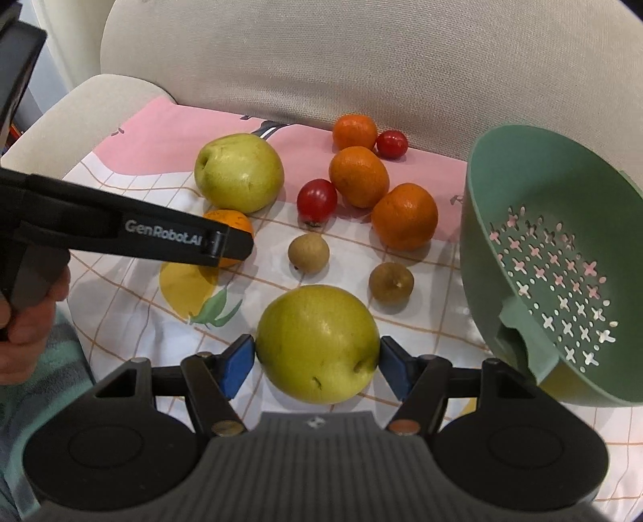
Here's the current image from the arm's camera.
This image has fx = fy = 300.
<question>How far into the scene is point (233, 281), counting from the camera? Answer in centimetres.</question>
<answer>20.8 cm</answer>
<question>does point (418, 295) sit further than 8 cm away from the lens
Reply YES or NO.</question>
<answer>YES</answer>
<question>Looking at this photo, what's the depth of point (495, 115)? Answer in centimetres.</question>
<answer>22.5 cm</answer>
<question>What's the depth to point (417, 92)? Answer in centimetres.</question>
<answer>24.5 cm</answer>
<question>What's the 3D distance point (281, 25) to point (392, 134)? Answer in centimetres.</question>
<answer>17.6 cm</answer>
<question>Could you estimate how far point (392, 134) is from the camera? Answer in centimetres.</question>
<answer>25.9 cm</answer>
